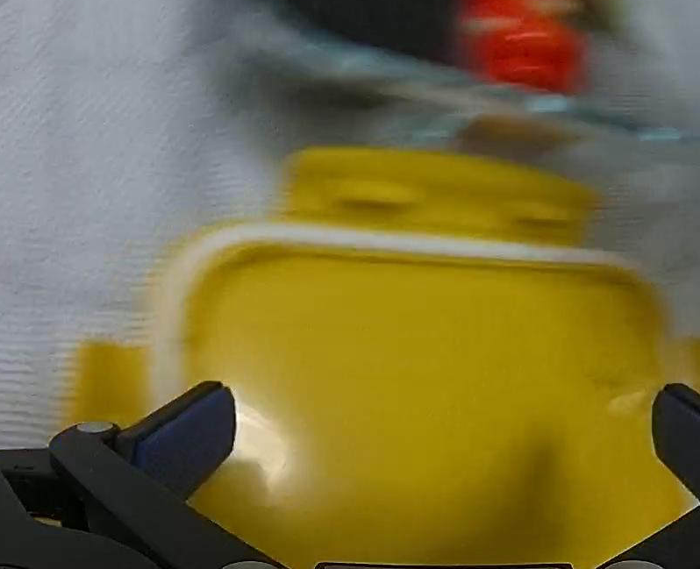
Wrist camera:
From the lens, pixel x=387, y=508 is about 17.8 centimetres away.
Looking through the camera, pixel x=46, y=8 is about 18.0 centimetres away.
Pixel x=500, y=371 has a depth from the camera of 20.3 centimetres.
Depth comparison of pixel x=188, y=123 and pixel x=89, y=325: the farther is pixel x=188, y=123.
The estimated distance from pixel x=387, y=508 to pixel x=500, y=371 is 5.7 centimetres.
